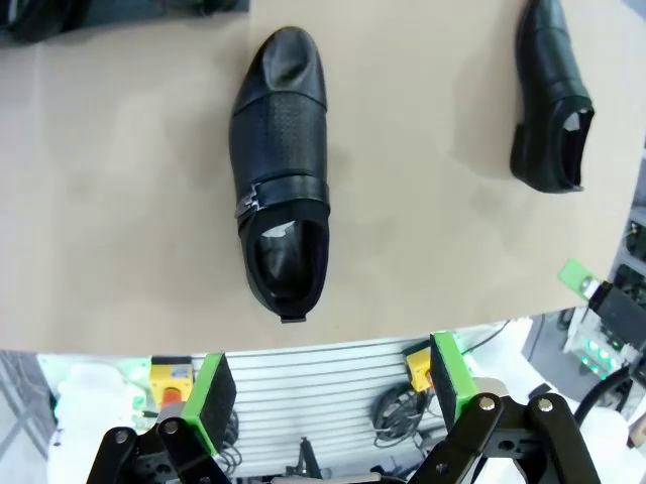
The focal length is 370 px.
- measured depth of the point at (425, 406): 77.9 centimetres.
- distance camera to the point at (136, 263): 37.1 centimetres.
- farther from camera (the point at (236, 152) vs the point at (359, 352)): The point at (359, 352).
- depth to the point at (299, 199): 30.0 centimetres.
